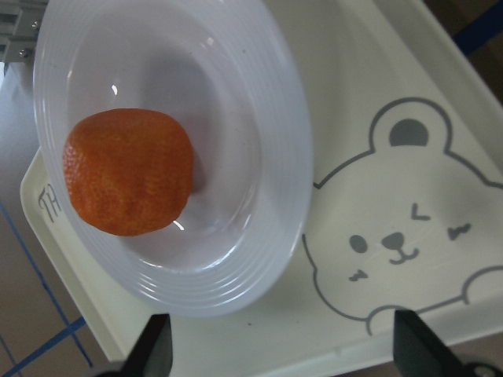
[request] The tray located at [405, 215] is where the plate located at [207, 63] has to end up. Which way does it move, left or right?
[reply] right
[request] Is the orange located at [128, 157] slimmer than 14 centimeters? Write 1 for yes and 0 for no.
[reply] 1
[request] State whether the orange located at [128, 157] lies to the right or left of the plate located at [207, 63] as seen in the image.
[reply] left
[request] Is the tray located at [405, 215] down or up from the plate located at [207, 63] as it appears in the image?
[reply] down
